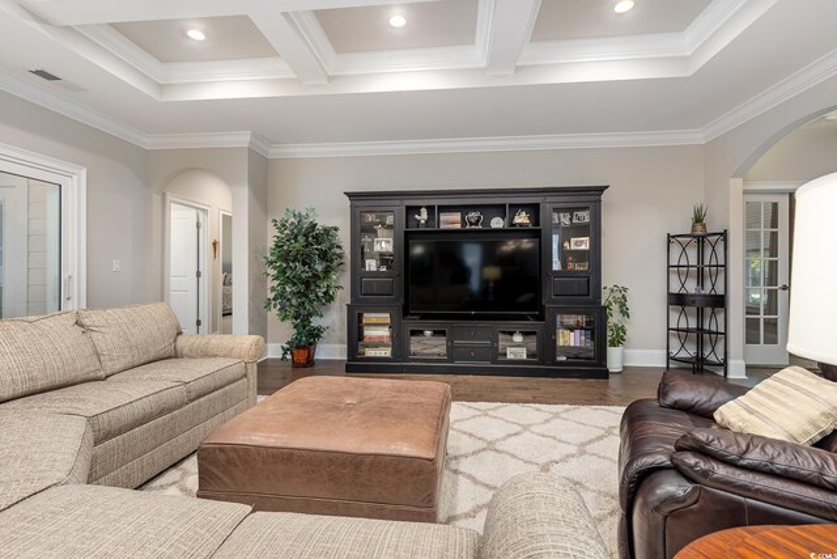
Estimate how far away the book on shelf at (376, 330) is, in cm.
463.9
